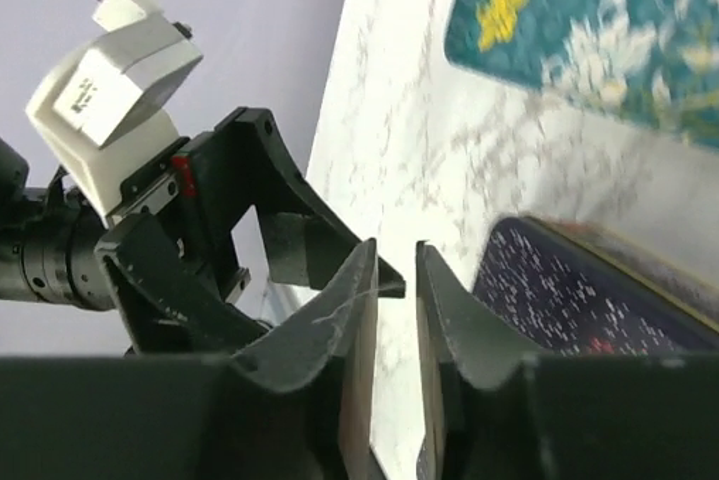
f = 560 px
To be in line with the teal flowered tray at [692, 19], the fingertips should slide 14cm right.
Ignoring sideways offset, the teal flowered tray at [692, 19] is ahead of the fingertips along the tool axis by 14cm.
